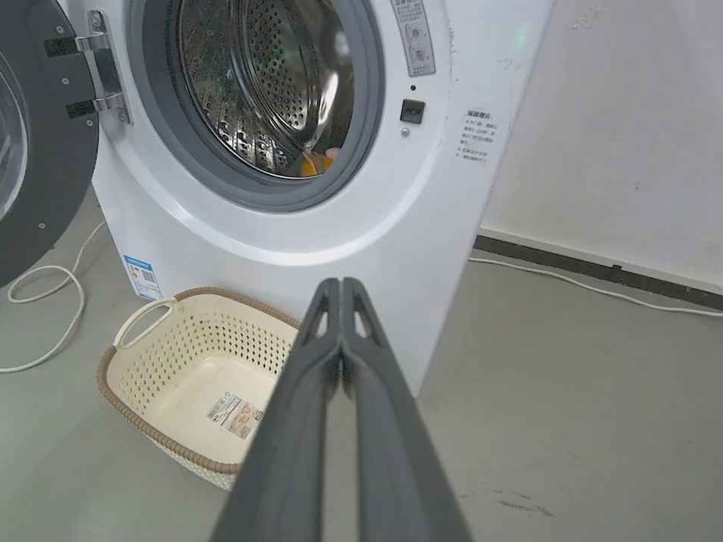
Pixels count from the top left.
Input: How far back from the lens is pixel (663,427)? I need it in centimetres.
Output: around 68.5 centimetres
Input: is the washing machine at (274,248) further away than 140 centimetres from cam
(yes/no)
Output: no
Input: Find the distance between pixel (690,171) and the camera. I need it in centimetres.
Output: around 80.0 centimetres
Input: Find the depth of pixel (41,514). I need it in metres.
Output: around 0.462 metres
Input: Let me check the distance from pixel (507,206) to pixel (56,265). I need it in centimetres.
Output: around 115.4 centimetres
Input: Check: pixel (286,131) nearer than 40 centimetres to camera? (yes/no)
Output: no
